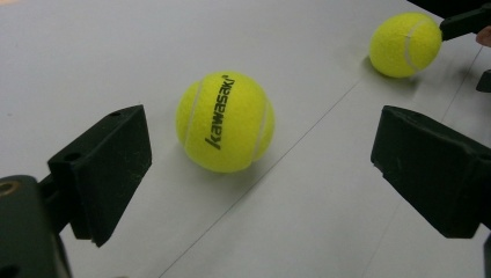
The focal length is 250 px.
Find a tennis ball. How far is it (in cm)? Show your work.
Location: (224, 114)
Edges: (225, 72), (225, 172)
Apparent span = 172 − 72 = 100 px
True span ≈ 6.1 cm
Distance = focal length × true span ÷ apparent span = 250 × 6.1 ÷ 100 = 15.2 cm
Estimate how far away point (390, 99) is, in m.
0.27
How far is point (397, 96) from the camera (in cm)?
27.6
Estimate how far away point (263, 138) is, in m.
0.15
